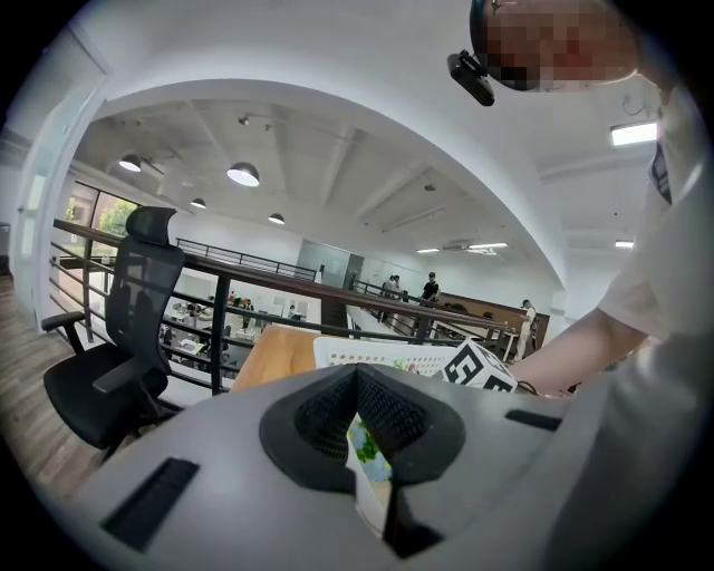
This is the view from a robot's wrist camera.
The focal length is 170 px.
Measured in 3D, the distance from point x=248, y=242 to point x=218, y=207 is 1.86 m.
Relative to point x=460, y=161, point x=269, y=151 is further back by 2.32 m.
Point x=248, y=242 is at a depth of 5.97 m.
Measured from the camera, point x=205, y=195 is 4.78 m away.
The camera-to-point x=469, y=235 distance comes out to 4.80 m.
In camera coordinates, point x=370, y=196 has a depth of 4.93 m.
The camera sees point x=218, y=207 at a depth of 5.16 m.
